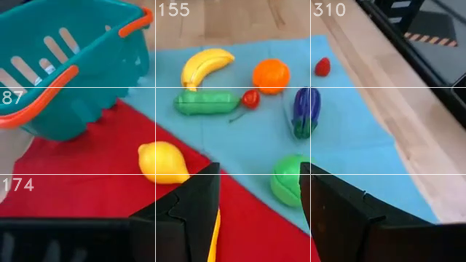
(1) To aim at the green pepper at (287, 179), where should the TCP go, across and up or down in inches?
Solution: Right: 1.5 inches / down: 2.4 inches.
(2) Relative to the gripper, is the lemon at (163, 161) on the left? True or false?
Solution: True.
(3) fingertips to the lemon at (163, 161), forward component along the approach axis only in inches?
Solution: 4.7 inches.
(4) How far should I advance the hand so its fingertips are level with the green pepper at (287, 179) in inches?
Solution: 3.8 inches.
